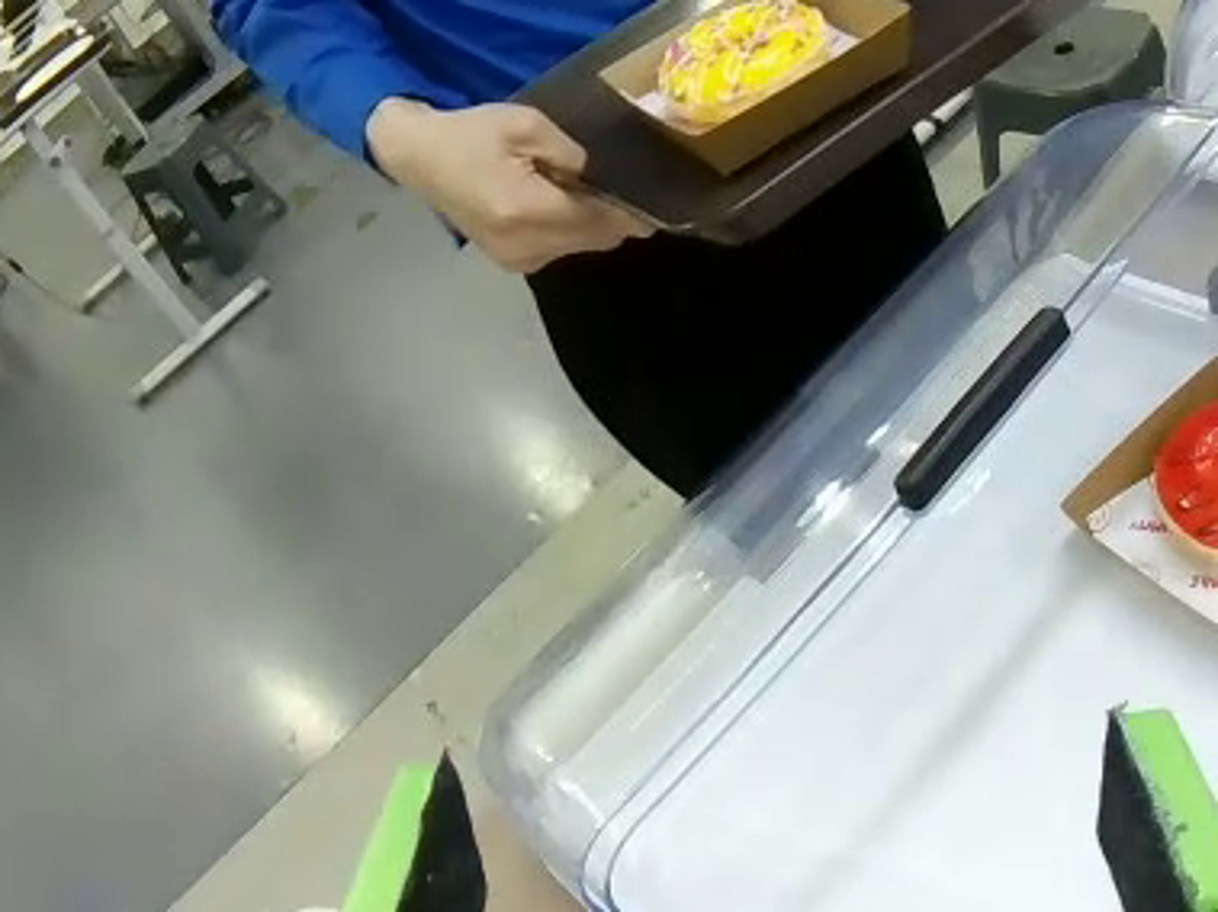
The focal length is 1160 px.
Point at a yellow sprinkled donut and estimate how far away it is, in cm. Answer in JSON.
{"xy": [753, 46], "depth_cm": 58.9}
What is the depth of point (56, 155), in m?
2.688
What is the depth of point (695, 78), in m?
0.594
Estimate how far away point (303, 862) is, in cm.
167.5
